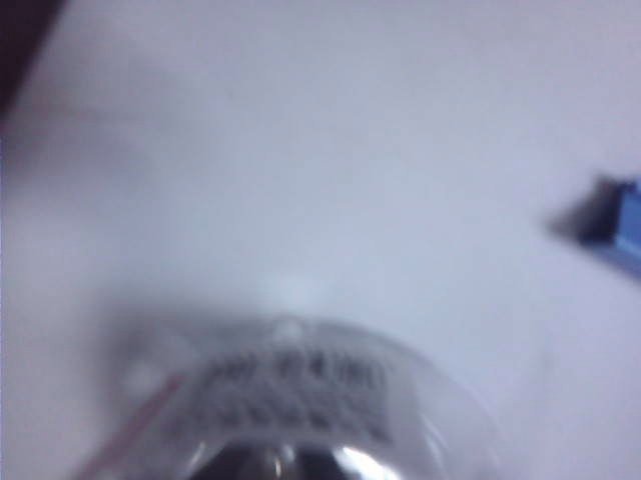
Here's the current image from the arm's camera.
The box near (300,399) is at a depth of 4 in.
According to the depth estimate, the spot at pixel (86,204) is 4 in from the camera.
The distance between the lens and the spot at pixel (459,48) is 4 in.
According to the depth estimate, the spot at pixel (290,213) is 4 in from the camera.
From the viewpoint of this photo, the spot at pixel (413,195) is 4 in away.
